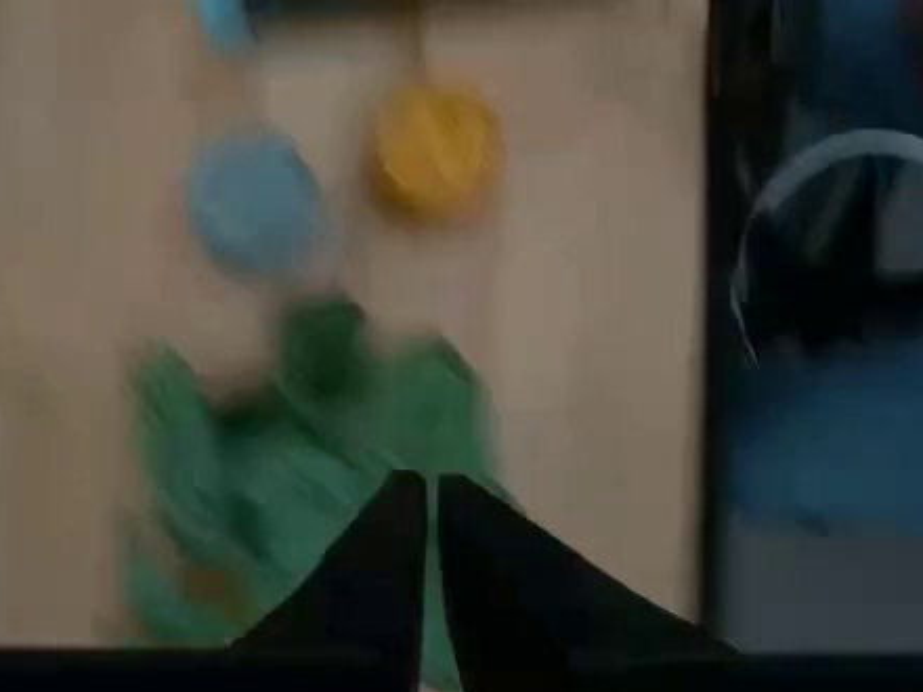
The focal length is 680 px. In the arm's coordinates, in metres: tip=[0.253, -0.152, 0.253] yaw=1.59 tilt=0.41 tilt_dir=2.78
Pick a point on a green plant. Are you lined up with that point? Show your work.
Green plant: at (298, 462)
Where the gripper would land: (311, 435)
Gap right in the picture ≈ -0.006 m
Gap up in the picture ≈ -0.014 m
Picture right, in the arm's axes = (cos(yaw), sin(yaw)) = (cos(1.59), sin(1.59)) = (-0.019, 1.000)
Picture up, in the arm's axes = (-sin(yaw), cos(yaw)) = (-1.000, -0.019)
Move = gap right × picture right + gap up × picture up = -0.006 × (-0.019, 1.000) + (-0.014) × (-1.000, -0.019) = (0.014, -0.006) m
Target = tip + move = (0.253, -0.152) + (0.014, -0.006) = (0.267, -0.158) m
Distance to move = √(0.014² + (-0.006)²) = 0.015 m
Lined up (within 0.02 m)? 0.015 < 0.02, so yes
